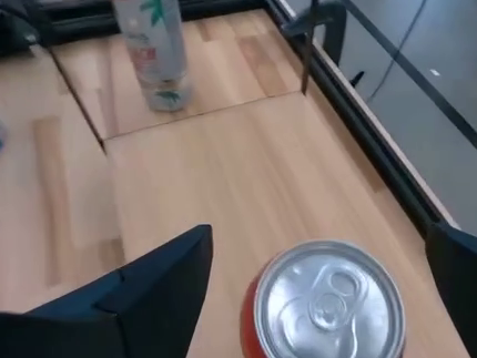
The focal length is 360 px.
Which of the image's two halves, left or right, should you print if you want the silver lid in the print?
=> right
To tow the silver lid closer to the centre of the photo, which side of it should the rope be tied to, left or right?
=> left
